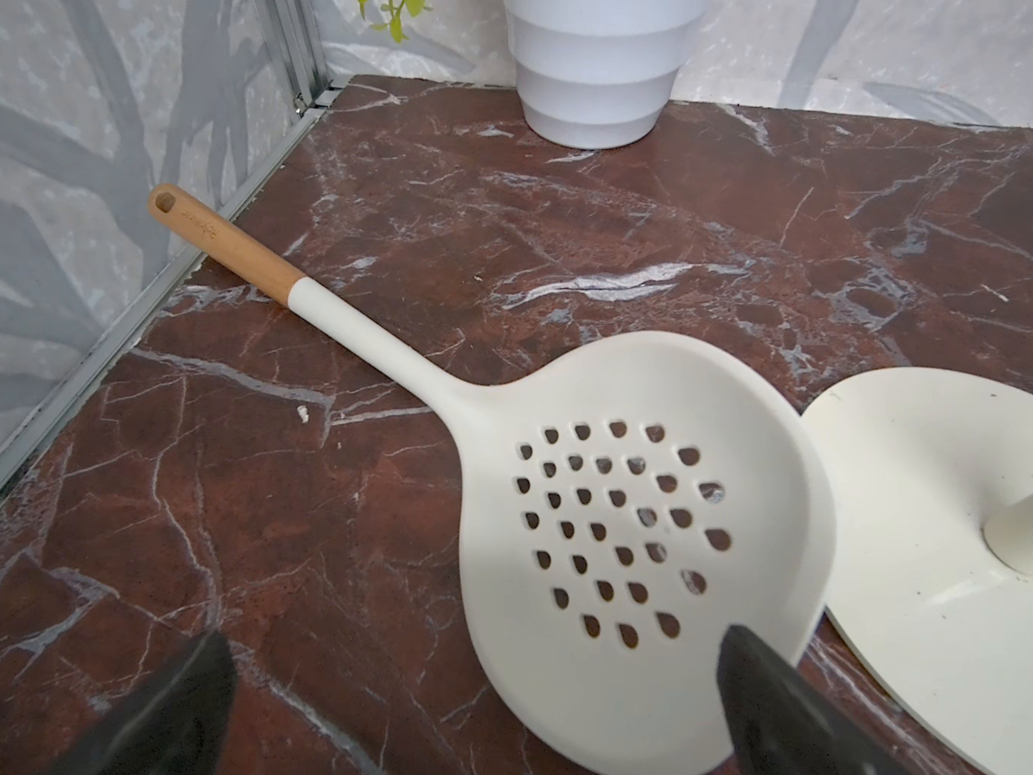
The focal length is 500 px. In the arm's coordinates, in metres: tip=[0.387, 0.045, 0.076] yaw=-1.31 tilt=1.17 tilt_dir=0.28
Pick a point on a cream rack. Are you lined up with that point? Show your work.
Cream rack: pixel (972, 624)
Spot straight below the gripper: (488, 715)
Gap right in the picture ≈ 0.148 m
Gap up in the picture ≈ 0.019 m
Picture right, in the arm's axes = (cos(yaw), sin(yaw)) = (cos(-1.31), sin(-1.31)) = (0.258, -0.966)
Picture up, in the arm's axes = (-sin(yaw), cos(yaw)) = (0.966, 0.258)
Move = gap right × picture right + gap up × picture up = 0.148 × (0.258, -0.966) + 0.019 × (0.966, 0.258) = (0.057, -0.138) m
New position = tip + move = (0.387, 0.045) + (0.057, -0.138) = (0.444, -0.093) m
Distance to move = √(0.057² + (-0.138)²) = 0.149 m
Lined up (within 0.02 m)? 0.149 ≥ 0.02, so no
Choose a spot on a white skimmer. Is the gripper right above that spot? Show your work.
White skimmer: pixel (548, 406)
Spot straight below the gripper: (488, 715)
Gap right in the picture ≈ 0.024 m
Gap up in the picture ≈ 0.085 m
Picture right, in the arm's axes = (cos(yaw), sin(yaw)) = (cos(-1.31), sin(-1.31)) = (0.258, -0.966)
Picture up, in the arm's axes = (-sin(yaw), cos(yaw)) = (0.966, 0.258)
Move = gap right × picture right + gap up × picture up = 0.024 × (0.258, -0.966) + 0.085 × (0.966, 0.258) = (0.088, -0.001) m
New position = tip + move = (0.387, 0.045) + (0.088, -0.001) = (0.475, 0.044) m
Distance to move = √(0.088² + (-0.001)²) = 0.088 m
Lined up (within 0.02 m)? 0.088 ≥ 0.02, so no
